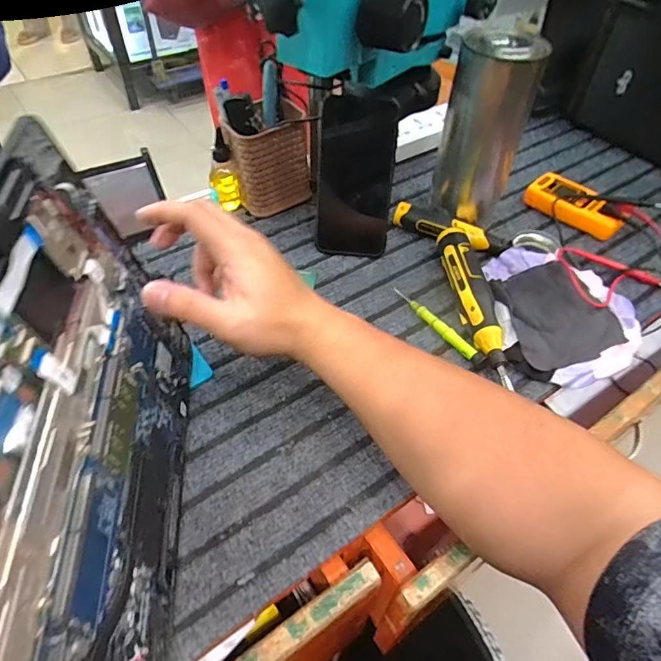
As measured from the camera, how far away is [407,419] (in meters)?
0.336

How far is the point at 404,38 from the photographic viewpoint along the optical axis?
395mm

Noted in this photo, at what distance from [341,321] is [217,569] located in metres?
0.199

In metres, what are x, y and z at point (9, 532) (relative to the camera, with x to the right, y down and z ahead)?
(-0.136, 0.086, 0.203)

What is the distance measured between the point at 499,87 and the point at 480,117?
3.4 cm

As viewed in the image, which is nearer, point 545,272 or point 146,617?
point 146,617

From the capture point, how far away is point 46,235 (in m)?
0.273

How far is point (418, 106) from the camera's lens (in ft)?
1.802

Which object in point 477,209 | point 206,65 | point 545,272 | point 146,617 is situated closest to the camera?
point 146,617

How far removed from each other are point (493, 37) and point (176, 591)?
58.0 cm

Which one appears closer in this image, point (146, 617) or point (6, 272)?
point (6, 272)

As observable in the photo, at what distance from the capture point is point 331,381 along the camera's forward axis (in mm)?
366

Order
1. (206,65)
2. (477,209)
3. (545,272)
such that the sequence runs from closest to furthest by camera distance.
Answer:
1. (545,272)
2. (477,209)
3. (206,65)

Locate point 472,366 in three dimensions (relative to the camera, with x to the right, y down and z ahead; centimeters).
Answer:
(13.5, 3.4, 45.6)

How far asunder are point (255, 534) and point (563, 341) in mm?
335

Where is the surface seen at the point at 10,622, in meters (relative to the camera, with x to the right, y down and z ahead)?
(-0.130, 0.118, 0.194)

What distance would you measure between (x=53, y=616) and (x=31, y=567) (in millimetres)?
25

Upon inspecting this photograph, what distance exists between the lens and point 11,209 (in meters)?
0.242

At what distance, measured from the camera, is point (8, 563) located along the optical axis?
0.199 m

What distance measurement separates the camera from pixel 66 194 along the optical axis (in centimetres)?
29.4

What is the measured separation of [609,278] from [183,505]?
495mm

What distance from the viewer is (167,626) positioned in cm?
30.5

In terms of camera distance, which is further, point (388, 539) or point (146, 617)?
point (388, 539)
